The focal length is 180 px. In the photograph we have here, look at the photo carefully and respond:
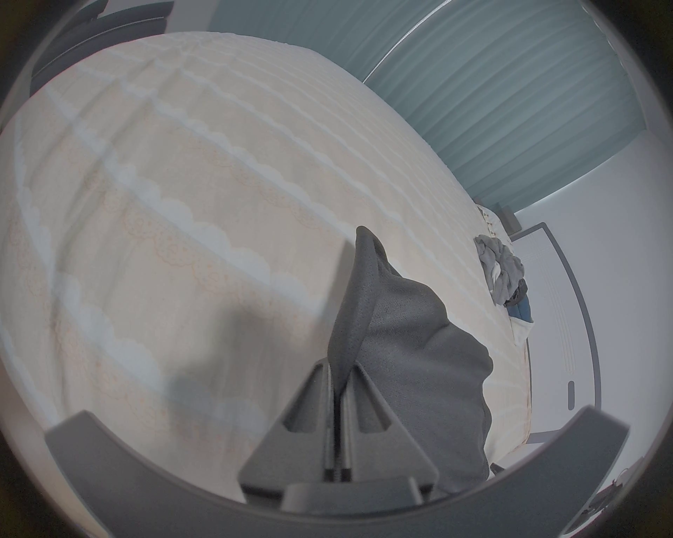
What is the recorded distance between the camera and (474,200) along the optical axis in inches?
53.84

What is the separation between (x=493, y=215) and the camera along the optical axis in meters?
1.00

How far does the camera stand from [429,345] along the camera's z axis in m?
0.15

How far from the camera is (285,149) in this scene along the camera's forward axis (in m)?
0.16

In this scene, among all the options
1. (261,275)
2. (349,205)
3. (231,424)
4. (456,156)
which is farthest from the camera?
(456,156)

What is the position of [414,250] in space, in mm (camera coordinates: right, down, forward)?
(102, -24, 222)

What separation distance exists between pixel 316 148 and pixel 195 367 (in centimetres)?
22.7

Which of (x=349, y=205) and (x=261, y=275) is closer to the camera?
(x=261, y=275)

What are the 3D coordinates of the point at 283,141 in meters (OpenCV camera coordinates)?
(-0.054, -0.132, 0.159)

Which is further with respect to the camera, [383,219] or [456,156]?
[456,156]

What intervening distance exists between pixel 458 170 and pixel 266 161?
1698mm

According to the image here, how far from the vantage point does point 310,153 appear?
0.18 m

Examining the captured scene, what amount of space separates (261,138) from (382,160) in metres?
0.22

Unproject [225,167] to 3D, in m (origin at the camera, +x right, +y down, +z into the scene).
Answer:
(-0.084, -0.078, 0.114)

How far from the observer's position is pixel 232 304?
0.09 m

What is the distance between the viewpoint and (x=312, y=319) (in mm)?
114

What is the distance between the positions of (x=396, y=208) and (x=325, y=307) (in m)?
0.18

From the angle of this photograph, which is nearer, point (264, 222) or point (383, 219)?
point (264, 222)

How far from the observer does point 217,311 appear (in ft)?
0.27

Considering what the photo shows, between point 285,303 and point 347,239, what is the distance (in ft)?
0.27

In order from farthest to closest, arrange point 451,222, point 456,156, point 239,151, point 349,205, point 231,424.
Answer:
1. point 456,156
2. point 451,222
3. point 349,205
4. point 239,151
5. point 231,424

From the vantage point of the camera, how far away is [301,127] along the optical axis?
0.615 ft
